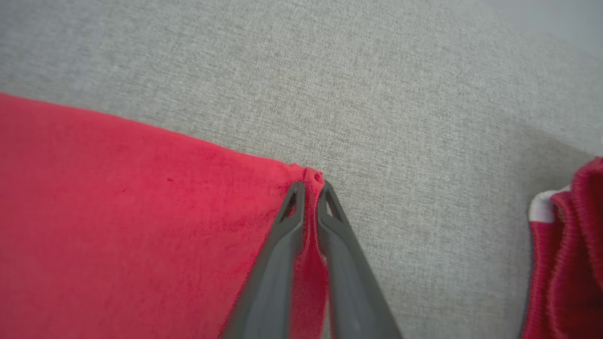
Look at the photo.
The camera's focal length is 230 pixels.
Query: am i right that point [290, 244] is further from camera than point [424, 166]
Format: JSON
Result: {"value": false}
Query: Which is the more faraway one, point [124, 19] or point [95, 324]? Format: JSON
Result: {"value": "point [124, 19]"}
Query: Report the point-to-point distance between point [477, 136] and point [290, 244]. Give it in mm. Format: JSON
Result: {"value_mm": 127}
